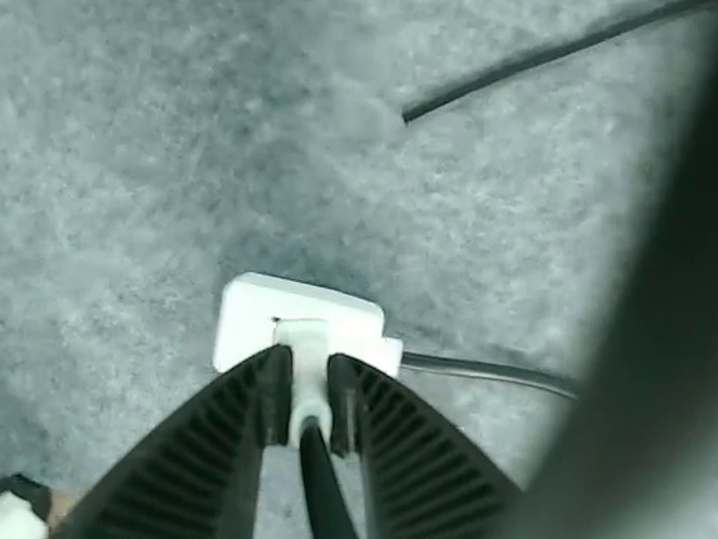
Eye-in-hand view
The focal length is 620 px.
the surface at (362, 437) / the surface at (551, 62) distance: 13.1 centimeters.
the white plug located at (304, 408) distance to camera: 12.0 centimeters.
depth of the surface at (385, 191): 19.5 centimeters.
